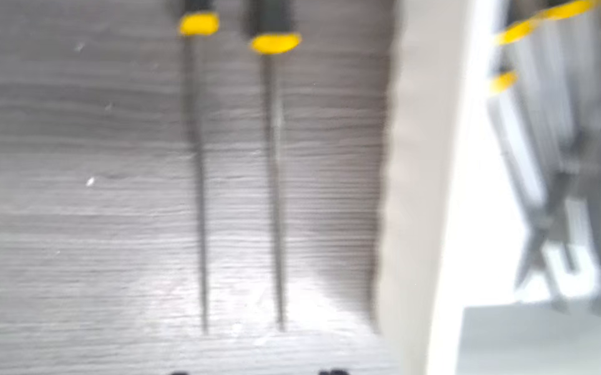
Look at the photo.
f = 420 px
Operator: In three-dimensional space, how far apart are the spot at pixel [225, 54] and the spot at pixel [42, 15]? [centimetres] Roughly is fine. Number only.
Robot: 7
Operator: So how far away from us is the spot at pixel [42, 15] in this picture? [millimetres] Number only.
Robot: 132
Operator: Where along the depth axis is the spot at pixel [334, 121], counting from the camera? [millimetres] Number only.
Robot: 172
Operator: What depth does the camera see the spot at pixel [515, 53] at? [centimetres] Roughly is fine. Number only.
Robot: 18
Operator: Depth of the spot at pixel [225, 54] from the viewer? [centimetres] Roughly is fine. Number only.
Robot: 15
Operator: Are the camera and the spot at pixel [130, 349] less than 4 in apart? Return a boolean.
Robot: False
